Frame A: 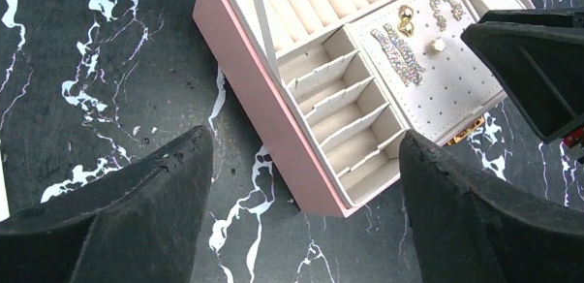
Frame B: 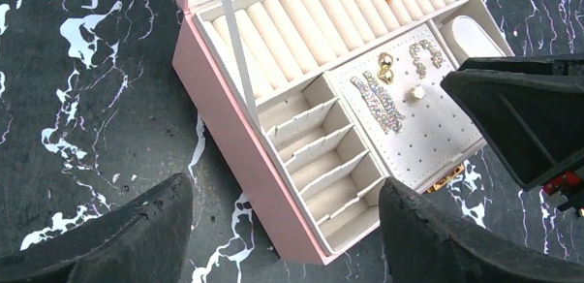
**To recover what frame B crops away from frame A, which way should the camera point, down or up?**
down

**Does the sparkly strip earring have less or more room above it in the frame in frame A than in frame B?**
less

